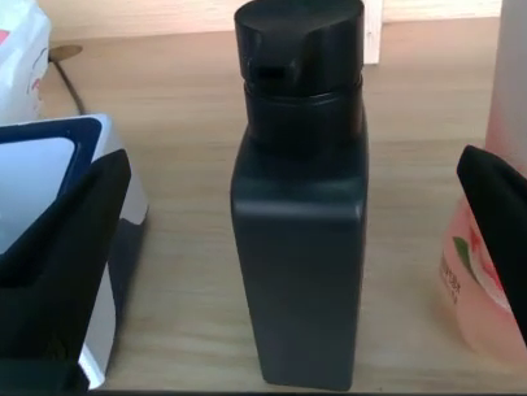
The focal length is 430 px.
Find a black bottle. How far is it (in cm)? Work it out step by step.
Location: (300, 174)
Opposite edges: (231, 188), (366, 191)
Size in the image = √((366 - 231)² + (191 - 188)²) = 135 px
Actual size ≈ 3.3 cm
Depth = focal length × actual size / size in the image = 430 × 3.3 / 135 = 10.5 cm
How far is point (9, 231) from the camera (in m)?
0.169
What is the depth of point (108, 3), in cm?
48.7
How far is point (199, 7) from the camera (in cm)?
47.6
